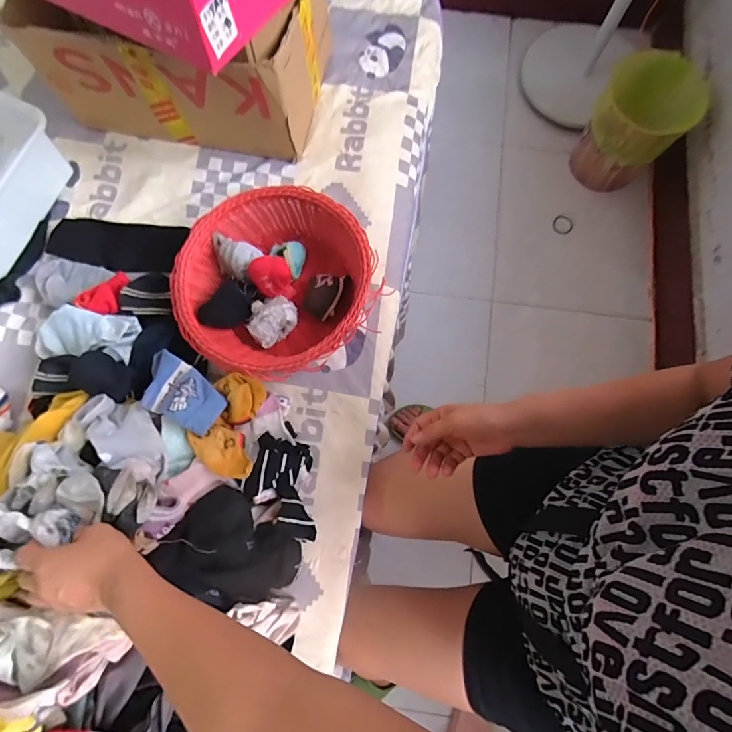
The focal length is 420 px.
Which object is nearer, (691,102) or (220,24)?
(220,24)

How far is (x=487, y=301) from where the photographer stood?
1.120 metres

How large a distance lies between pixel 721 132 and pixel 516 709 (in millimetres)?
1294

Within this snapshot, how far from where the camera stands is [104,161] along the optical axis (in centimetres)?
72.9

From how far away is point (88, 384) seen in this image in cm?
56.6

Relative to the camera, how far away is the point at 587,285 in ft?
3.678

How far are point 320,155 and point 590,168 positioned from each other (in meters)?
0.850

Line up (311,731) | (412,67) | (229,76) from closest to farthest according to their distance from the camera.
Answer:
(311,731) → (229,76) → (412,67)

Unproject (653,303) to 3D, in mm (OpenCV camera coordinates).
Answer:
(741, -160, 1077)

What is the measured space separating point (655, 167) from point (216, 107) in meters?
1.052

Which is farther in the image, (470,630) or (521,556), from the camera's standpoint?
(470,630)

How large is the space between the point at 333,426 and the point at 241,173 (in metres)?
0.461

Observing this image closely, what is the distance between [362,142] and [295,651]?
0.786 m

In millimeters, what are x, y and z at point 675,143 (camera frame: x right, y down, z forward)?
(741, -534, 1001)

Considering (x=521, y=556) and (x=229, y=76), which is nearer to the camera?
(x=521, y=556)

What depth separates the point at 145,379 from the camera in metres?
0.607

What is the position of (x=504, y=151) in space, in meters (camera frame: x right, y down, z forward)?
(0.404, -0.625, 1.219)

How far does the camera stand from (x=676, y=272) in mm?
1052

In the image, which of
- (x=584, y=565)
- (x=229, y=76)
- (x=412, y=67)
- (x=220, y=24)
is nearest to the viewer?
(x=584, y=565)

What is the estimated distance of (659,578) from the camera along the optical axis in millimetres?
254

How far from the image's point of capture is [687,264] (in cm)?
104.2

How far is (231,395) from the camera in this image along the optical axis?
0.566 m

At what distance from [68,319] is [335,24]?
70.6 centimetres
